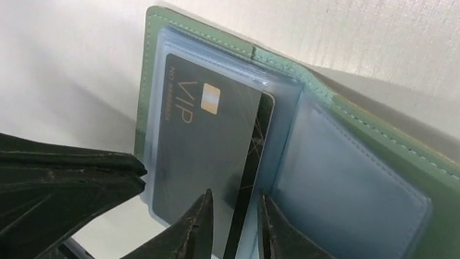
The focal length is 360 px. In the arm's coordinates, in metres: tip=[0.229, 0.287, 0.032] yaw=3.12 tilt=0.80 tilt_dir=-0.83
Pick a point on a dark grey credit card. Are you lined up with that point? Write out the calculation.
Dark grey credit card: pixel (215, 117)
Spot straight below the gripper: (240, 200)
Error right in the image ≈ -0.011 m
Error up in the image ≈ 0.034 m
Image right, in the arm's axes = (cos(yaw), sin(yaw)) = (cos(3.12), sin(3.12)) = (-1.000, 0.022)
Image up, in the arm's axes = (-sin(yaw), cos(yaw)) = (-0.022, -1.000)
Move = error right × image right + error up × image up = -0.011 × (-1.000, 0.022) + 0.034 × (-0.022, -1.000) = (0.010, -0.034) m
New position = tip + move = (0.229, 0.287) + (0.010, -0.034) = (0.239, 0.253) m
Distance to move = √(0.010² + (-0.034)²) = 0.035 m
Lined up (within 0.02 m)? 0.035 ≥ 0.02, so no
